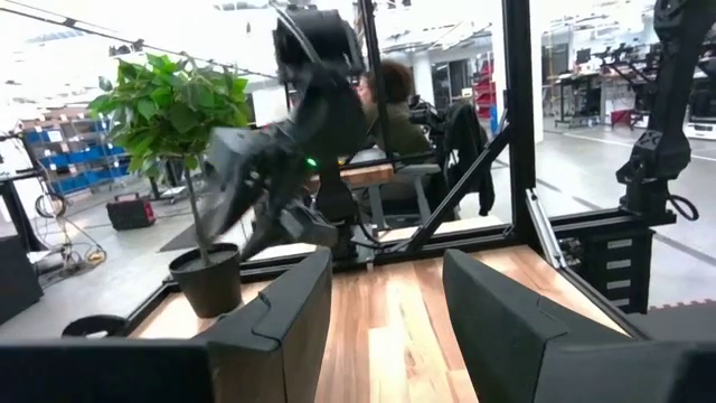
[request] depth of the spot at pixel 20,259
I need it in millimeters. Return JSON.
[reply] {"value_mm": 2729}
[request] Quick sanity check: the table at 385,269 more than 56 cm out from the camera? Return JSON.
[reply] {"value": true}
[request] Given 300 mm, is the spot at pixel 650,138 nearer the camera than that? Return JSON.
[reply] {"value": false}
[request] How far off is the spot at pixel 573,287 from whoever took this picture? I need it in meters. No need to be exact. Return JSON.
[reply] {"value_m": 0.54}
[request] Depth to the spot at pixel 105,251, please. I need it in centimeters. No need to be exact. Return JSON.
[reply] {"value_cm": 373}
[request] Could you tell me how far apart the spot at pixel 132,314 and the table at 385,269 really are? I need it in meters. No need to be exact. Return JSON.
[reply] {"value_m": 0.46}
